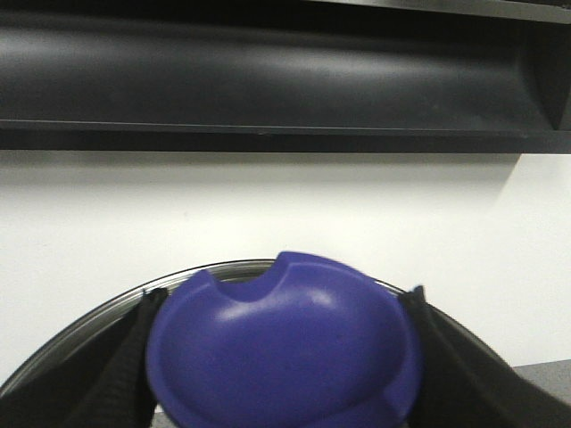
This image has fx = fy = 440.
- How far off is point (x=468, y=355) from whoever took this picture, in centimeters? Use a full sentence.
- The depth of point (x=468, y=355) is 8.0cm.
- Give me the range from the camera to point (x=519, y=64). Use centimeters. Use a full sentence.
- The range from the camera to point (x=519, y=64) is 44.9cm.
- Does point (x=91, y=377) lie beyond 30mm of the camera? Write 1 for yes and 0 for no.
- 1
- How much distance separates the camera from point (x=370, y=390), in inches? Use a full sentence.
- Point (x=370, y=390) sits 3.5in from the camera.
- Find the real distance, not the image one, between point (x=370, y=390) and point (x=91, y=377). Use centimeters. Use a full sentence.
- The straight-line distance between point (x=370, y=390) and point (x=91, y=377) is 5.3cm.
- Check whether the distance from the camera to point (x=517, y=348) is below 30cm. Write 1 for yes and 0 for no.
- 0
